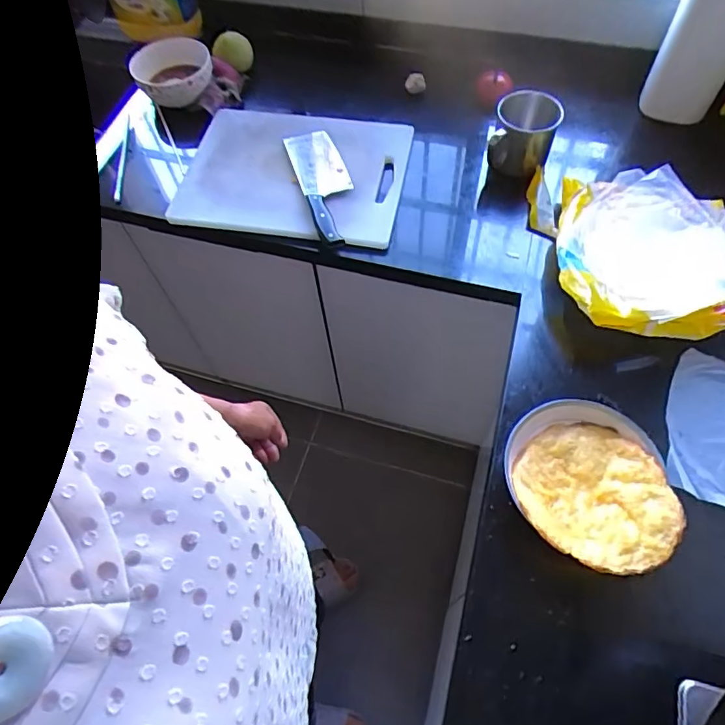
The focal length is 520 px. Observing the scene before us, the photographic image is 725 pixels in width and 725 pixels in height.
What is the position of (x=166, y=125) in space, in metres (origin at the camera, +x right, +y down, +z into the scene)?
(-0.370, -0.447, 0.975)

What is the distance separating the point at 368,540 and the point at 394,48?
1.13m

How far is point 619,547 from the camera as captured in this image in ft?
1.84

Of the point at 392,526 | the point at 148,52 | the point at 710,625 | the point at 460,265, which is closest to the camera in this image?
the point at 710,625

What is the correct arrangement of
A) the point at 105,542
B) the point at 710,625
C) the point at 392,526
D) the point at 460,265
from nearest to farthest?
the point at 105,542, the point at 710,625, the point at 460,265, the point at 392,526

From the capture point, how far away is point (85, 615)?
17.5 centimetres

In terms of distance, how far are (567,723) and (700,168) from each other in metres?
1.05

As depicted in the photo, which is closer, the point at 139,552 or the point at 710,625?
the point at 139,552

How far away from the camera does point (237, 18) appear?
107.6 centimetres

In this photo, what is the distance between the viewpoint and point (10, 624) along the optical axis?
157 millimetres

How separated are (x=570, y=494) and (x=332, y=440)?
2.967ft

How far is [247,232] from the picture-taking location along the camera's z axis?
2.778 feet

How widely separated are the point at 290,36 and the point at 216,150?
37.0 cm

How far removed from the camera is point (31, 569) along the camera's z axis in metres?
0.17

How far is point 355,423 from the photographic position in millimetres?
1481

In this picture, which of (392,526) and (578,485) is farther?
(392,526)

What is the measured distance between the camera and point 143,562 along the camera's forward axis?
0.648 ft

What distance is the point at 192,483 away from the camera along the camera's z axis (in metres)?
0.22

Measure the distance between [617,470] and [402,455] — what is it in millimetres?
862

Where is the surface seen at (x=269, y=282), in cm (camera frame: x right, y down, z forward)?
(-17.4, -15.0, 97.1)

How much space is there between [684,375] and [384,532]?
34.49 inches

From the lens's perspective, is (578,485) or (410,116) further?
(410,116)

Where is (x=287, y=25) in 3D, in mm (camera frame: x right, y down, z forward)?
(-154, -698, 1072)
